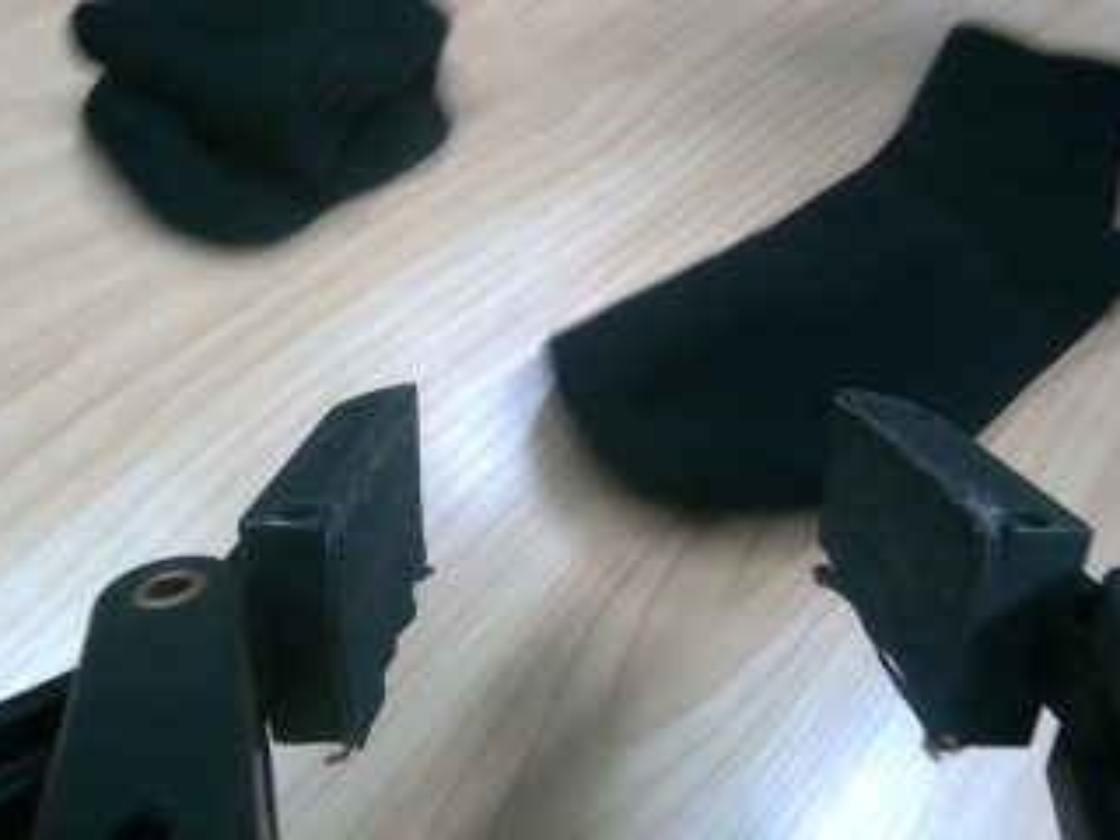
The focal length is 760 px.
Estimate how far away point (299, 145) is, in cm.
18.1
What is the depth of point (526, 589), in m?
0.143
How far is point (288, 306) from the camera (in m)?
0.176
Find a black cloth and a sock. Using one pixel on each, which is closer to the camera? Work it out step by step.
Black cloth: at (260, 113), depth ≈ 17.8 cm
Sock: at (929, 281), depth ≈ 20.7 cm
Comparison: 17.8 < 20.7
Closer to the camera: black cloth
